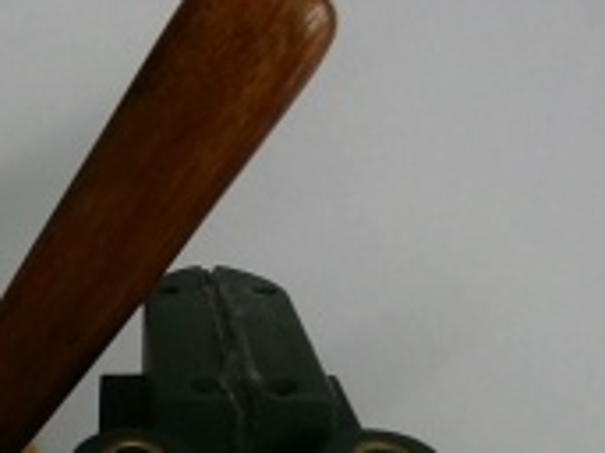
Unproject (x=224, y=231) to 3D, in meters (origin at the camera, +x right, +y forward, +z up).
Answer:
(-0.018, 0.170, -0.001)

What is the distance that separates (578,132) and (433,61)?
1.53 inches

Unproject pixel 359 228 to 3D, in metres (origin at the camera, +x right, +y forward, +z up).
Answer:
(0.012, 0.179, -0.001)

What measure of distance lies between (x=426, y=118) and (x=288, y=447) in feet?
0.425

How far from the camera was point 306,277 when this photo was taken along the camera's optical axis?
0.561ft

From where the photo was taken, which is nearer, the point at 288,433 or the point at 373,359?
the point at 288,433

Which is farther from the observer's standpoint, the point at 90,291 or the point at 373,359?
the point at 373,359

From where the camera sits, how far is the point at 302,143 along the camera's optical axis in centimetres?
18.4

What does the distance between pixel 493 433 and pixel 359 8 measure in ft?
0.350

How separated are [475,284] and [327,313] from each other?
0.035 metres

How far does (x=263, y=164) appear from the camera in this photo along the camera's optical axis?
179 millimetres

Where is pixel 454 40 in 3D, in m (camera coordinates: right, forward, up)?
(0.036, 0.207, 0.046)

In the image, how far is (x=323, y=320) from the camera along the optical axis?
16.9 centimetres

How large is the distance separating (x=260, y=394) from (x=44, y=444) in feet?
0.250

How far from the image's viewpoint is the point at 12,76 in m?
0.171

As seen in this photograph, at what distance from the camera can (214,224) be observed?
0.559ft

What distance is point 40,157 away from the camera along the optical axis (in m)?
0.165

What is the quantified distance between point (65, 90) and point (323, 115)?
61mm

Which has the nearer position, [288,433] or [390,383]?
[288,433]

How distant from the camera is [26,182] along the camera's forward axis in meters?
0.162

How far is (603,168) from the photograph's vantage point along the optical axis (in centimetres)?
20.3
